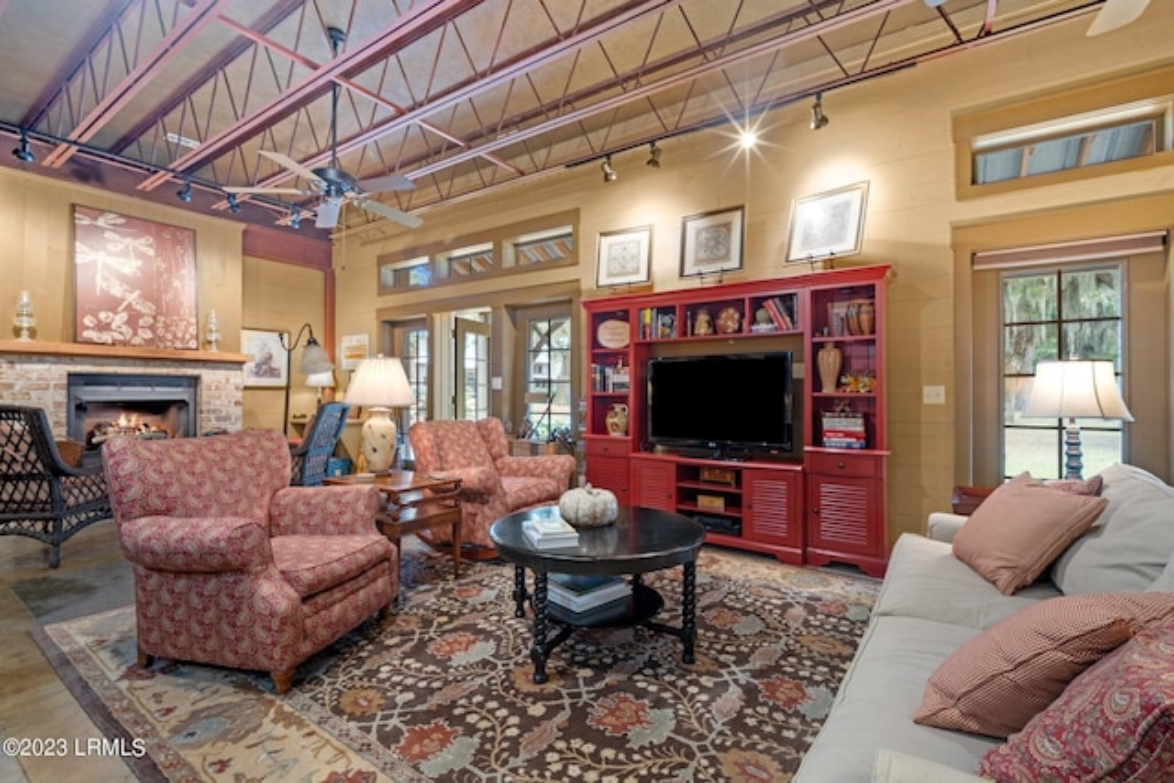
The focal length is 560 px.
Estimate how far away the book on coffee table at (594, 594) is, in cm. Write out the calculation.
Endpoints: (547, 591), (630, 595)
Physical size ≈ 37.3 cm
Size in the image = √((630 − 547)² + (595 − 591)²) = 83 px
Depth = focal length × physical size ÷ size in the image = 560 × 37.3 ÷ 83 = 251.7 cm
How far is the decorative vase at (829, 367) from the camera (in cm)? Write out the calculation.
Endpoints: (829, 341), (829, 393)
Physical size ≈ 35.0 cm
Size in the image = 393 − 341 = 52 px
Depth = focal length × physical size ÷ size in the image = 560 × 35.0 ÷ 52 = 376.9 cm
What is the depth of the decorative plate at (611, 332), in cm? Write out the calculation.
Endpoints: (596, 334), (630, 334)
Physical size ≈ 29.3 cm
Size in the image = 630 − 596 = 34 px
Depth = focal length × physical size ÷ size in the image = 560 × 29.3 ÷ 34 = 482.6 cm
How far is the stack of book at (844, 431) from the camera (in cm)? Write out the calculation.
Endpoints: (821, 431), (866, 431)
Physical size ≈ 29.8 cm
Size in the image = 866 − 821 = 45 px
Depth = focal length × physical size ÷ size in the image = 560 × 29.8 ÷ 45 = 370.8 cm
